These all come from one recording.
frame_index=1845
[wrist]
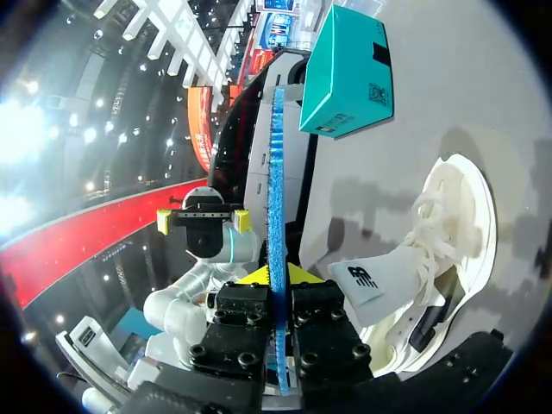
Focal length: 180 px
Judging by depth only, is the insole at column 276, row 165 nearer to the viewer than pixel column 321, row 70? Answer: Yes.
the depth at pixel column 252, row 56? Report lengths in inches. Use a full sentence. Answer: The camera is separated from pixel column 252, row 56 by 207.9 in.
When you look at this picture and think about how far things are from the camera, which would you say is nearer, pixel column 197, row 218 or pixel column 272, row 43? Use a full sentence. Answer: For pixel column 197, row 218 versus pixel column 272, row 43, closer to the camera is pixel column 197, row 218.
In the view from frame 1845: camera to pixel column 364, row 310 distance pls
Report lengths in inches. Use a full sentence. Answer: Pixel column 364, row 310 has a depth from the camera of 3.5 in.
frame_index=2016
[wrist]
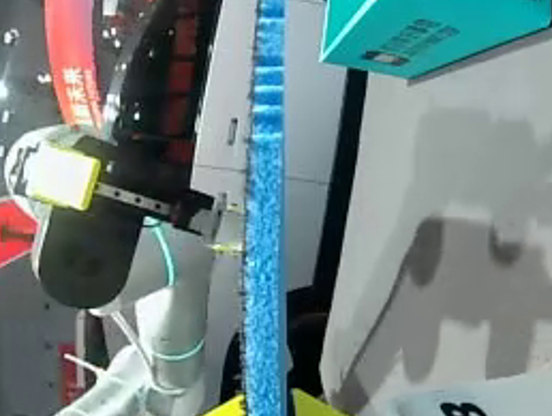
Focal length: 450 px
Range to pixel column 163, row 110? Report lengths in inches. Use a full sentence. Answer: Seen from the camera, pixel column 163, row 110 lies at a depth of 100.9 in.
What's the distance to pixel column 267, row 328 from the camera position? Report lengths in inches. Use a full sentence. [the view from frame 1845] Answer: In camera coordinates, pixel column 267, row 328 has a depth of 2.5 in.
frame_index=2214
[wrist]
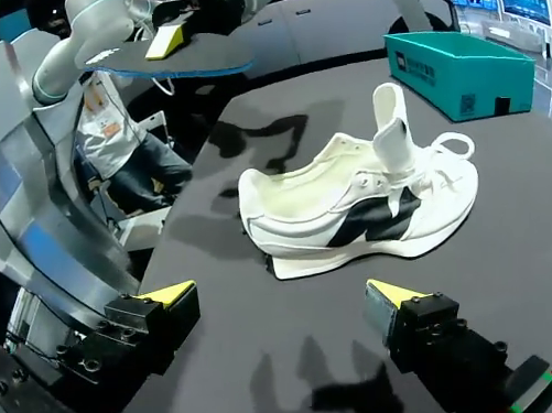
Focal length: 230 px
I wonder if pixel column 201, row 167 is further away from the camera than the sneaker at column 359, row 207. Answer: Yes.
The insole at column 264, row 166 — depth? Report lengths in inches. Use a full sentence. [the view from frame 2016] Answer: Relative to the camera, the insole at column 264, row 166 sits at a depth of 3.5 in.
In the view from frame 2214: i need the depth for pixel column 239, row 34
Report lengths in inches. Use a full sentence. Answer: The scene depth at pixel column 239, row 34 is 77.8 in.
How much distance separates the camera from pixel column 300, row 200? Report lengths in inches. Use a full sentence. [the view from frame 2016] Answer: In camera coordinates, pixel column 300, row 200 has a depth of 104.8 in.
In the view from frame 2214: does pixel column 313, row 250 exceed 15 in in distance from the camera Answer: No.
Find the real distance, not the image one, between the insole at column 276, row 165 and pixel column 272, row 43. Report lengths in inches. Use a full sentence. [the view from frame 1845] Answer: As the crow flies, the insole at column 276, row 165 to pixel column 272, row 43 is 304.1 in.
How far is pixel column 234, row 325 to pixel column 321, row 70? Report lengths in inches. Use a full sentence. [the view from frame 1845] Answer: The vector from pixel column 234, row 325 to pixel column 321, row 70 has a length of 30.6 in.
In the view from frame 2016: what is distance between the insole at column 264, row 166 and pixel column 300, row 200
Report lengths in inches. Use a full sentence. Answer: distance from the insole at column 264, row 166 to pixel column 300, row 200 is roughly 101.5 in
